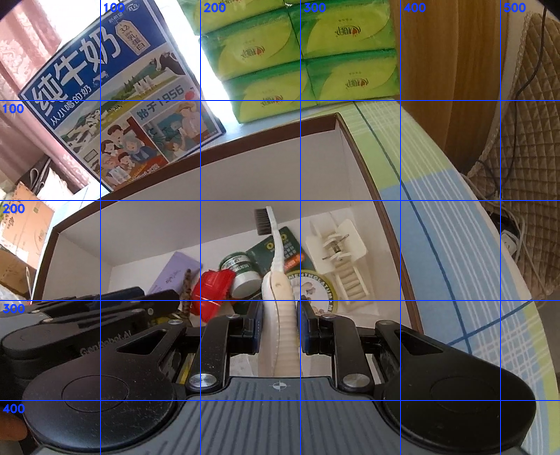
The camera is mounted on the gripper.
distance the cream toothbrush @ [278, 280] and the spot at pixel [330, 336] approx 5.6 cm
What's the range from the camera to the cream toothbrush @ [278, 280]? 14.0 cm or so.
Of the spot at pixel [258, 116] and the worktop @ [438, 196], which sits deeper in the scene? The more distant is the spot at pixel [258, 116].
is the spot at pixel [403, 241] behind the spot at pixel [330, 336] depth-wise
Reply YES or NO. YES
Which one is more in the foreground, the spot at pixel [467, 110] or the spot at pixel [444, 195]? Going with the spot at pixel [444, 195].
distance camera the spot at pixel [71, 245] The spot at pixel [71, 245] sits about 26.0 cm away.
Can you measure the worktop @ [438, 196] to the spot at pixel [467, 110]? Roughly 52.2 cm in a straight line.
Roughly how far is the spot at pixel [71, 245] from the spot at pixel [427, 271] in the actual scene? That's roughly 40.6 cm.
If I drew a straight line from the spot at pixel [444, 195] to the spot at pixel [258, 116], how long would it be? roughly 29.2 cm
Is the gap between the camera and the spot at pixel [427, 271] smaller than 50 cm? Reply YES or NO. YES
